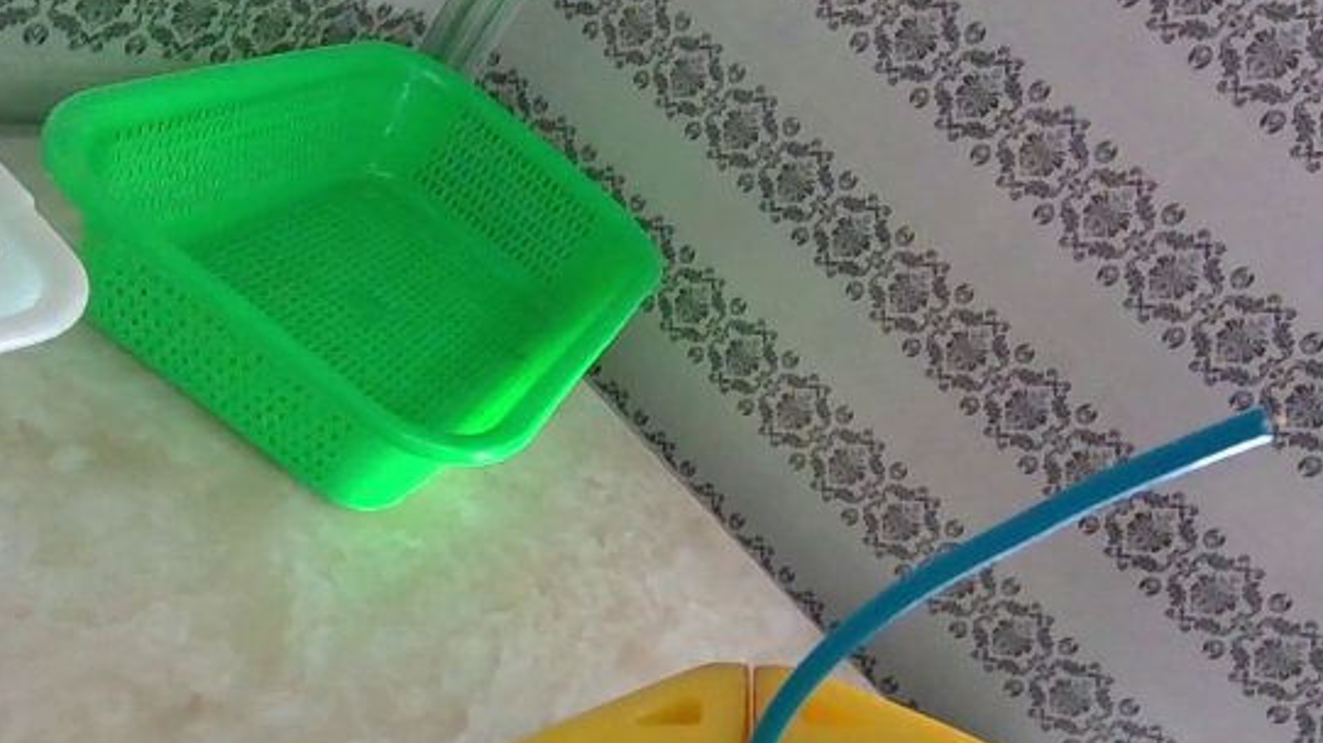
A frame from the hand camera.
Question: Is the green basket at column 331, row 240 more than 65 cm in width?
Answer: No

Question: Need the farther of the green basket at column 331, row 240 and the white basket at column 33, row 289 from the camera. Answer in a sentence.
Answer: My answer is the green basket.

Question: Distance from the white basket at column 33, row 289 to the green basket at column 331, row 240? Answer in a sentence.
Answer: I'd say 30.7 cm.

